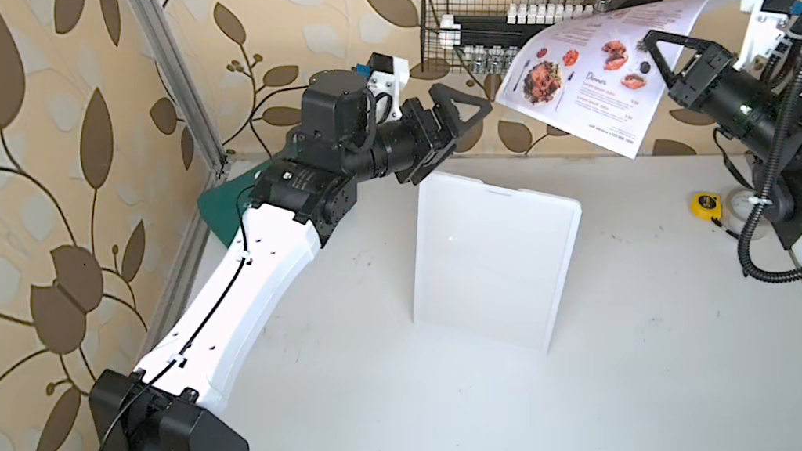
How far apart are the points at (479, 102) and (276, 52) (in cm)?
56.5
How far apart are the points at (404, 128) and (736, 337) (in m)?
0.635
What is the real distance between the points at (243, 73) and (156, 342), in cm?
51.9
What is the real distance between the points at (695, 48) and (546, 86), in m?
0.182
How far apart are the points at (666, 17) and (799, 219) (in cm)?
26.9
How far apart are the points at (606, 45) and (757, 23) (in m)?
0.162
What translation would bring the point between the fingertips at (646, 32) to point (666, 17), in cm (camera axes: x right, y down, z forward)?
2.2, -1.6, -0.1
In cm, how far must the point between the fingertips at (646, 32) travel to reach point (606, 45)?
5.0
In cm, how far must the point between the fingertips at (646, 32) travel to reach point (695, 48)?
6.4
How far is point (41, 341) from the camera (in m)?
0.761
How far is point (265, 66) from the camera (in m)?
1.092
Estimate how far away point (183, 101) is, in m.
1.123
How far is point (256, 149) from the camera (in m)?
1.241
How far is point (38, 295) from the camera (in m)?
0.750
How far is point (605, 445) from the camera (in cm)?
86.1
